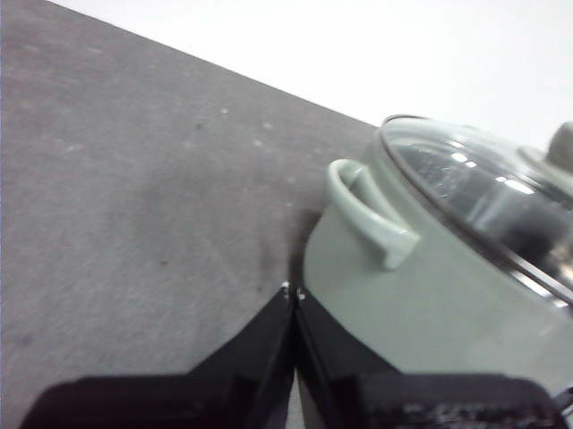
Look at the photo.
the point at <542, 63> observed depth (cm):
77.7
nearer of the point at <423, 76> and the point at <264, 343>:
point at <264, 343>
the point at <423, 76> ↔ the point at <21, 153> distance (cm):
67.2
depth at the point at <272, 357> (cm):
8.7
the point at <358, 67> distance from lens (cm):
74.5
